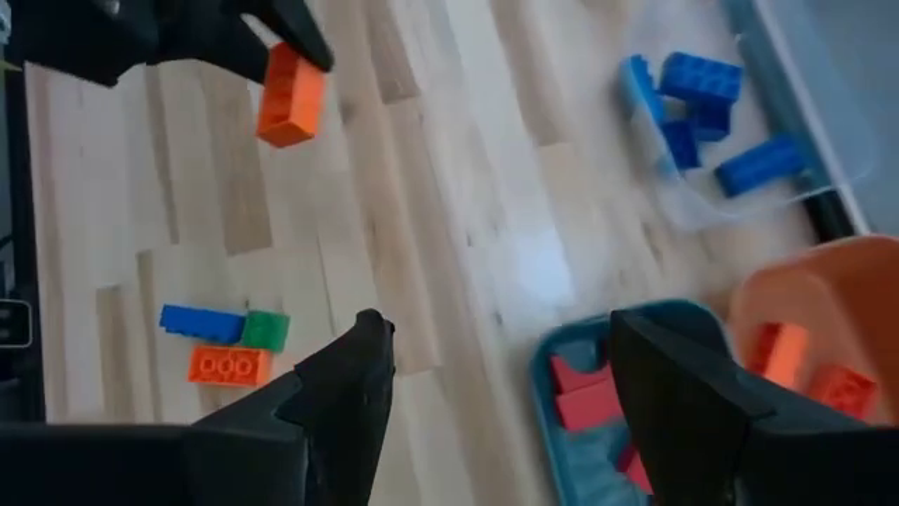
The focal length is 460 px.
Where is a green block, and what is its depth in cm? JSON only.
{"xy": [267, 325], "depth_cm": 39.9}
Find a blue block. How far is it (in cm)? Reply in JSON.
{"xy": [211, 325], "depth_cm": 39.0}
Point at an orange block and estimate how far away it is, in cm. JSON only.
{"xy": [291, 106], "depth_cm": 26.1}
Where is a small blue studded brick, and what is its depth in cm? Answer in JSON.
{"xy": [700, 79], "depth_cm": 39.6}
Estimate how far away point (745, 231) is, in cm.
41.6
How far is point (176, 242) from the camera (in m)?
0.439
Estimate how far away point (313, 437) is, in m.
0.063
